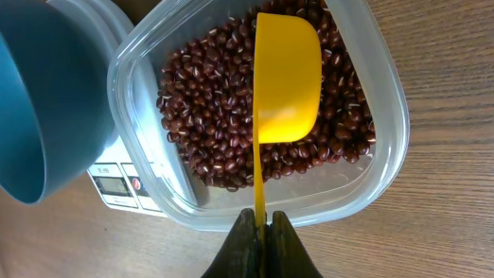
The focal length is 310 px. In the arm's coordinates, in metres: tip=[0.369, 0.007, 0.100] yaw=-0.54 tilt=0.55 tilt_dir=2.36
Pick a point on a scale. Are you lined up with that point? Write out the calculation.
Scale: at (91, 10)
Spot straight below the gripper: (353, 135)
Offset right in the image ≈ -0.215 m
Offset up in the image ≈ 0.066 m
Image right, in the arm's axes = (cos(yaw), sin(yaw)) = (cos(-0.54), sin(-0.54)) = (0.858, -0.514)
Image up, in the arm's axes = (-sin(yaw), cos(yaw)) = (0.514, 0.858)
Move = offset right × image right + offset up × image up = -0.215 × (0.858, -0.514) + 0.066 × (0.514, 0.858) = (-0.151, 0.167) m
Target = tip + move = (0.369, 0.007) + (-0.151, 0.167) = (0.218, 0.174) m
Distance to move = √((-0.151)² + 0.167²) = 0.225 m
Lined up (within 0.02 m)? 0.225 ≥ 0.02, so no
